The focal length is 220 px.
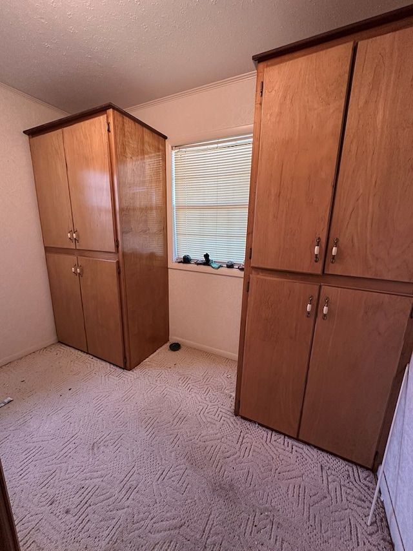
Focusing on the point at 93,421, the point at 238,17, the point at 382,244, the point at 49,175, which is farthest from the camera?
the point at 49,175

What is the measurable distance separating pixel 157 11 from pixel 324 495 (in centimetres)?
271

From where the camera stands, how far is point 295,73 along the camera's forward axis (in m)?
1.07

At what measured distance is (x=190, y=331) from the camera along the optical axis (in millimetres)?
2479

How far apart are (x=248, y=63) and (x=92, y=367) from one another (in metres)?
2.81

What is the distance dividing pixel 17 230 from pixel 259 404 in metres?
2.56

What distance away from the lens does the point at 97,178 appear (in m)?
1.77

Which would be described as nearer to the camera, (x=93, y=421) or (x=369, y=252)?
(x=369, y=252)

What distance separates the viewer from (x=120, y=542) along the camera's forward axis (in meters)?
0.97

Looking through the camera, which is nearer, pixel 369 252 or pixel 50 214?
pixel 369 252

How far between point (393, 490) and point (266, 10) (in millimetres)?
2512

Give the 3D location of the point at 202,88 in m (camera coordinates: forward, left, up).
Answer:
(1.92, 0.03, 1.60)

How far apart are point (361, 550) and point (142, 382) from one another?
1581mm

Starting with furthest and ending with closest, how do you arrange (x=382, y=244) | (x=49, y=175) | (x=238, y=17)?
(x=49, y=175), (x=238, y=17), (x=382, y=244)

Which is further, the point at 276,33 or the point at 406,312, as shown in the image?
the point at 276,33

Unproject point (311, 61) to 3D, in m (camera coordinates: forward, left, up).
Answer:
(1.04, -0.48, 0.99)

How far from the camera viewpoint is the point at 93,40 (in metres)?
1.42

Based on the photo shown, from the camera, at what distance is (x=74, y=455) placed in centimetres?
133

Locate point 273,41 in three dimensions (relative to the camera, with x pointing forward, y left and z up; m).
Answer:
(1.44, -0.43, 1.50)

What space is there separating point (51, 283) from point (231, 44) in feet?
8.44

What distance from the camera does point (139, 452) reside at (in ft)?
4.43

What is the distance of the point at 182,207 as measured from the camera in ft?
7.48

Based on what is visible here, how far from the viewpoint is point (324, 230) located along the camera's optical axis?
3.73 ft
